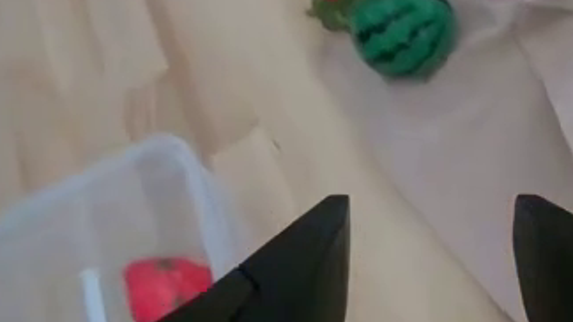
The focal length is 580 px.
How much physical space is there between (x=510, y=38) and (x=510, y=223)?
11.3 cm

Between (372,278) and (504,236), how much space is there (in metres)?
0.08

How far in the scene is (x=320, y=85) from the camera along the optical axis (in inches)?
15.18

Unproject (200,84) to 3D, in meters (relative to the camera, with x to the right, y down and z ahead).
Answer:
(-0.060, -0.056, 0.426)

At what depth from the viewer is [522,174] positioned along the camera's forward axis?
0.31 m

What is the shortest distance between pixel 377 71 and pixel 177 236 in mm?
172

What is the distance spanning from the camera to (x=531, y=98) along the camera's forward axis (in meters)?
0.32

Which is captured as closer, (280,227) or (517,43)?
(517,43)

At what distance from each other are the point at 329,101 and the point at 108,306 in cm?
19.7

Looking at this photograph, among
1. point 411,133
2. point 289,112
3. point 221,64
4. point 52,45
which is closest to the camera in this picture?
point 411,133

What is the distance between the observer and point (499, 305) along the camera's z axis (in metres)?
0.30

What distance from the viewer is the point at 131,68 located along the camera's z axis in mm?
455

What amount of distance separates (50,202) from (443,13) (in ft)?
0.79

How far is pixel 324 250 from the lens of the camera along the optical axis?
0.269ft

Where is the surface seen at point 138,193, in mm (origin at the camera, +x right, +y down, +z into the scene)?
(-99, 22, 422)

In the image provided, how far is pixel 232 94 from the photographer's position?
413 mm

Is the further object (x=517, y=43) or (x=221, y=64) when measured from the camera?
(x=221, y=64)

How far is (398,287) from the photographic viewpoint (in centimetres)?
33.2

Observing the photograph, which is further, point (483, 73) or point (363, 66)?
point (363, 66)

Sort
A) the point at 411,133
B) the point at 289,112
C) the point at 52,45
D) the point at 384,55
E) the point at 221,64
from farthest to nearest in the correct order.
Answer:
the point at 52,45, the point at 221,64, the point at 289,112, the point at 411,133, the point at 384,55

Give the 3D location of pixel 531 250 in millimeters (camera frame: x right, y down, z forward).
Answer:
(41, 15, 93)

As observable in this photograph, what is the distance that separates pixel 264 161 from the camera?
1.276ft

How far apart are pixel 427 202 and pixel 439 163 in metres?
0.02
